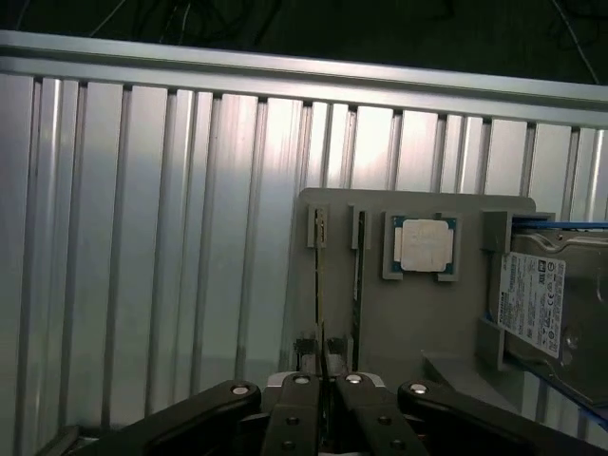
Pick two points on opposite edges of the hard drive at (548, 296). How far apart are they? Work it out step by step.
True size ≈ 9.9 cm
Edges: (548, 230), (548, 381)
Size in the image = 381 - 230 = 151 px
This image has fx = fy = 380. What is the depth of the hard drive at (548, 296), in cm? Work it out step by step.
Depth = focal length · true size / size in the image = 380 · 9.9 / 151 = 24.9 cm
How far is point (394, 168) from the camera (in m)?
0.328
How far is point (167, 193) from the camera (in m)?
0.329
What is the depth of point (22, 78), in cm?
32.5
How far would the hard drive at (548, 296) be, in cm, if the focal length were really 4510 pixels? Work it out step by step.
Depth = focal length · true size / size in the image = 4510 · 9.9 / 151 = 295.7 cm
